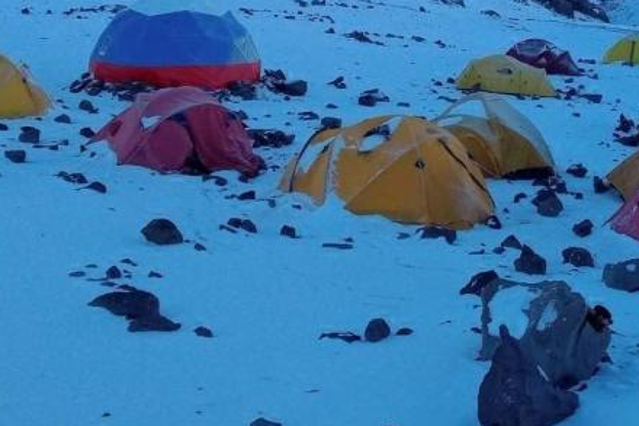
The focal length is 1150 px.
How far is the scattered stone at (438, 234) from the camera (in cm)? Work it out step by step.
Edge pixels: (419, 230), (457, 237)
Physical size ≈ 29.0 cm
Size in the image = √((457 − 419)² + (237 − 230)²) = 39 px
Depth = focal length × physical size / size in the image = 1150 × 29.0 / 39 = 855.1 cm
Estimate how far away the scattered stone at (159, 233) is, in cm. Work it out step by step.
Edge pixels: (141, 233), (180, 230)
Physical size ≈ 26.6 cm
Size in the image = √((180 − 141)² + (233 − 230)²) = 39 px
Depth = focal length × physical size / size in the image = 1150 × 26.6 / 39 = 784.4 cm
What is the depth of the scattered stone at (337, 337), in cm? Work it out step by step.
Edge pixels: (320, 334), (362, 339)
Physical size ≈ 23.1 cm
Size in the image = √((362 − 320)² + (339 − 334)²) = 42 px
Depth = focal length × physical size / size in the image = 1150 × 23.1 / 42 = 632.5 cm
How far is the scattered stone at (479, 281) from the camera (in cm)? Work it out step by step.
Edge pixels: (465, 295), (493, 270)
Physical size ≈ 23.5 cm
Size in the image = √((493 − 465)² + (295 − 270)²) = 38 px
Depth = focal length × physical size / size in the image = 1150 × 23.5 / 38 = 711.2 cm
